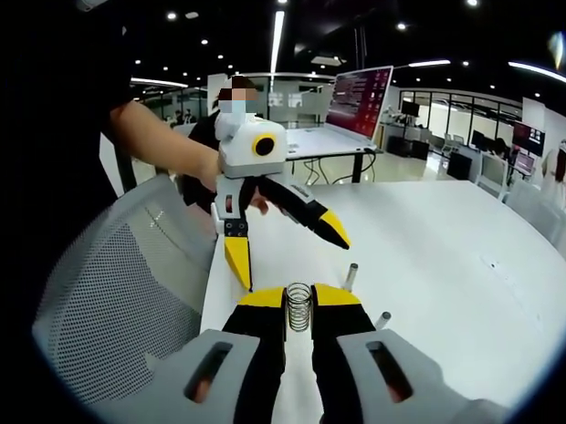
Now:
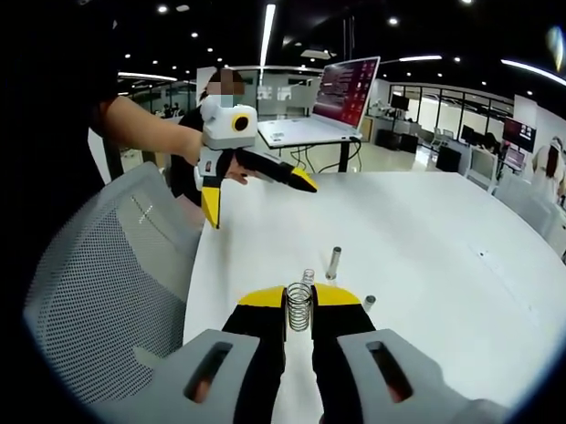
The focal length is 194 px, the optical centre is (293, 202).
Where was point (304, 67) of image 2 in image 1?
[314, 73]
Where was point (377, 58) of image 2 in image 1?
[390, 68]
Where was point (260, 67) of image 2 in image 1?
[271, 74]
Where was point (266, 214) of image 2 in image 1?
[281, 226]
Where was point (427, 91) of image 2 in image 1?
[437, 96]
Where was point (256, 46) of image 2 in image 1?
[267, 54]
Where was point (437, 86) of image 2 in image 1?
[447, 91]
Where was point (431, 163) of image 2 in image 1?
[442, 170]
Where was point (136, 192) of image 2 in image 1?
[149, 204]
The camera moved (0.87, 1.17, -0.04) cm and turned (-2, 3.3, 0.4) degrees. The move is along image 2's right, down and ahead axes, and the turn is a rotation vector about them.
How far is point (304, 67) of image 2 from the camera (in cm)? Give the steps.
Match in image 1: (314, 73)
Lens distortion: too large to triangulate
Depth by eye ≈ 482.6 cm
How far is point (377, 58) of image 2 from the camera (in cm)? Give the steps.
Match in image 1: (390, 68)
Lens distortion: too large to triangulate
Depth by eye ≈ 37.4 cm
